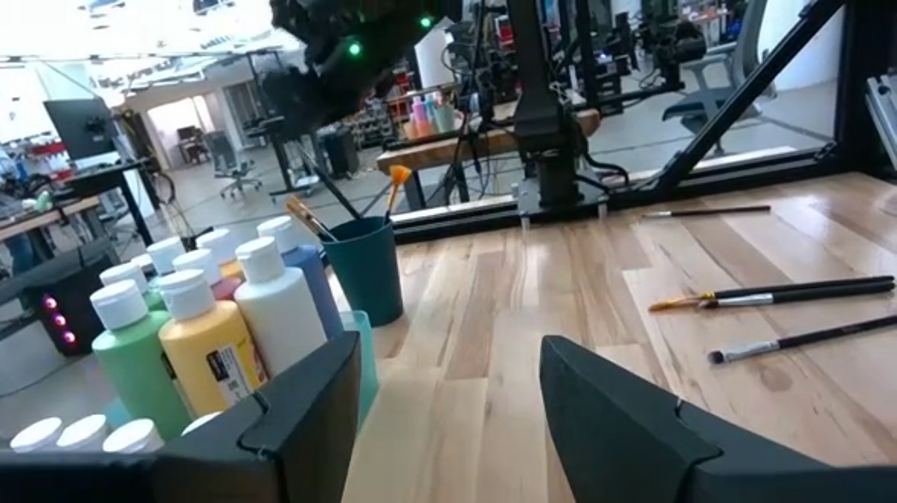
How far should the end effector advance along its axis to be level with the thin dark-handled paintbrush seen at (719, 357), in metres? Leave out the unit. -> 0.192
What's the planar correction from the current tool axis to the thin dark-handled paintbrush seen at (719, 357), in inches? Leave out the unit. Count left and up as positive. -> [-7.6, -4.1]
